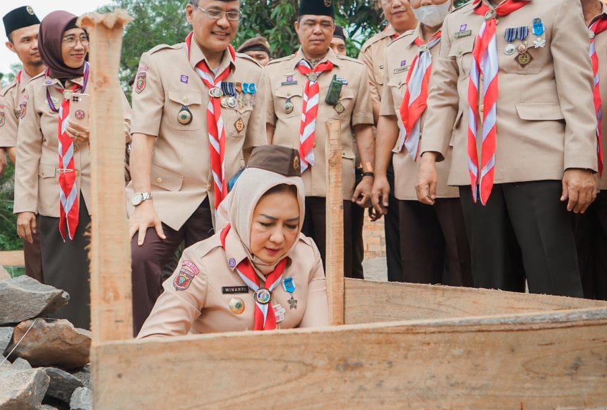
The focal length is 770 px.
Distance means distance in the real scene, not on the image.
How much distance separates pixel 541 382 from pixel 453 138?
184 cm

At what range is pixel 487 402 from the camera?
79.2 inches

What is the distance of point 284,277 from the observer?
286 centimetres

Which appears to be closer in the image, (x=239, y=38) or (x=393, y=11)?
(x=393, y=11)

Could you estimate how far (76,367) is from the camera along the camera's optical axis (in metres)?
3.63

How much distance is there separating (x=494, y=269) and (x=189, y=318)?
1.45 m

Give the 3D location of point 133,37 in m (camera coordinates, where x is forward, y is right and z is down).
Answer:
(16.15, -3.66, -3.60)

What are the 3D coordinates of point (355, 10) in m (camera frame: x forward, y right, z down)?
(11.49, 0.78, -2.92)

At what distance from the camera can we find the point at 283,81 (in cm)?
471

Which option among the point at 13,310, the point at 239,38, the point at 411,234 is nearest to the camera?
the point at 13,310

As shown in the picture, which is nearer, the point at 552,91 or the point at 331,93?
the point at 552,91

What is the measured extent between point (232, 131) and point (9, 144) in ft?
6.55

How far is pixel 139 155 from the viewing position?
3595 millimetres

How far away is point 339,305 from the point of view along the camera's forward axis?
10.0ft

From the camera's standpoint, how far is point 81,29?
440cm

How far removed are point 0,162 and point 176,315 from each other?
308cm

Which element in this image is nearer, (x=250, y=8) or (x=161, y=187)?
(x=161, y=187)

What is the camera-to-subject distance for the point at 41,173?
14.7 feet

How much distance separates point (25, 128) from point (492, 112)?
2.73 metres

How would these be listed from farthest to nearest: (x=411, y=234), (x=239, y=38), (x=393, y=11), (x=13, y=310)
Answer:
(x=239, y=38)
(x=393, y=11)
(x=411, y=234)
(x=13, y=310)

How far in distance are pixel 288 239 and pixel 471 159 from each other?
110cm

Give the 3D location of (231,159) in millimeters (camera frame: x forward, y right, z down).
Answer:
(3738, -354, -222)

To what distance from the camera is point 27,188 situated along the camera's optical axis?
443cm
